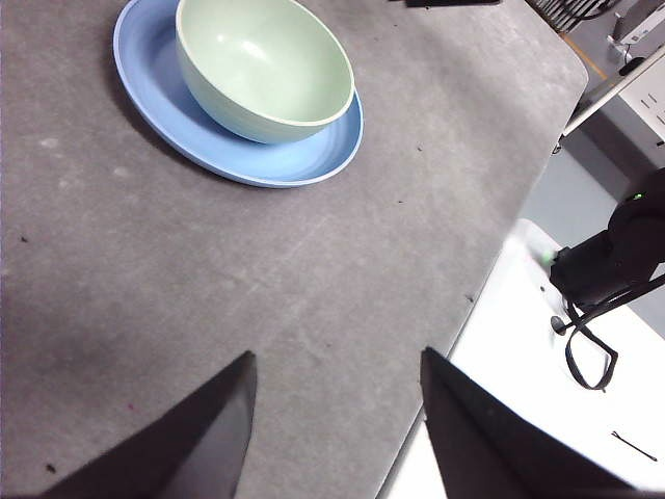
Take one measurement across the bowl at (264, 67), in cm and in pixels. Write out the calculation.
Actual size ≈ 13.1 cm
Edge pixels: (182, 71), (351, 71)
Size in pixels = 351 − 182 = 169 px
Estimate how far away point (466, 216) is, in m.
0.464
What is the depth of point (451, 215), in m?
0.454
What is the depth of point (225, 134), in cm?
36.4
